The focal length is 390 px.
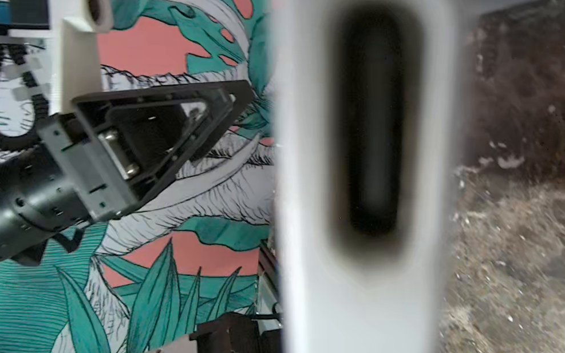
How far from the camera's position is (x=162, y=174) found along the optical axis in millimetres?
255

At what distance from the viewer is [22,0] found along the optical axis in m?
0.254

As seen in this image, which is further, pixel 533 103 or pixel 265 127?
pixel 265 127

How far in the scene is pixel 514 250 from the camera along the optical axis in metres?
0.230

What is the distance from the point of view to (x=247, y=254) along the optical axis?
82.5cm

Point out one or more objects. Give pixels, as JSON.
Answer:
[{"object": "blurred white bar", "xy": [370, 343]}]

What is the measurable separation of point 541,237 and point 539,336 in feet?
0.185

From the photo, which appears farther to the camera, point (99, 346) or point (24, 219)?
point (99, 346)

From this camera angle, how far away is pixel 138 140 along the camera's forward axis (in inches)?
9.56

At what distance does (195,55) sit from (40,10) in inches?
19.28

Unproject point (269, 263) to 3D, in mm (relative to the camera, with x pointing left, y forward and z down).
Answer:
(16, 762, 154)

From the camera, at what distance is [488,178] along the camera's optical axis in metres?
0.254

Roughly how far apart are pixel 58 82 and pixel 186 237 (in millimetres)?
550

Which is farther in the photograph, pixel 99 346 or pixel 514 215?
pixel 99 346

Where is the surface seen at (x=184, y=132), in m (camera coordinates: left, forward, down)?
(0.057, 0.251, -0.025)

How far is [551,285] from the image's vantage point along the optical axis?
8.08 inches

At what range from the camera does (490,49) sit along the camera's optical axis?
25.4 centimetres

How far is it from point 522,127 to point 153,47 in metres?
0.636
